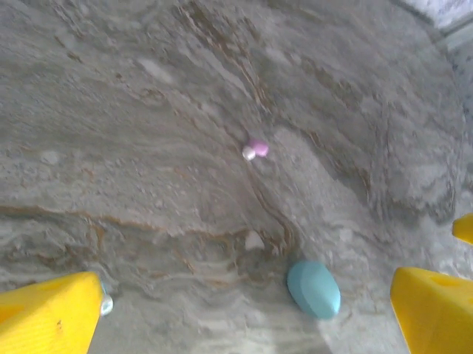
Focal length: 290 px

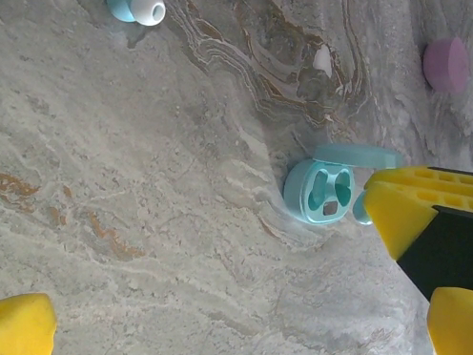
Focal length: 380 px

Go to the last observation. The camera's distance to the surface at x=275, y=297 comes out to 0.24 meters.
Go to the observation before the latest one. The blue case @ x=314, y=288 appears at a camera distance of 0.27 meters.
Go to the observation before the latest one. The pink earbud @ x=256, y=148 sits 0.29 meters from the camera.
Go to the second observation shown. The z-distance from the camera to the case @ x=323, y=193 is 0.23 meters.
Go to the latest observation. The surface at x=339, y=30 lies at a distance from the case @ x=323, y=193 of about 0.11 meters.
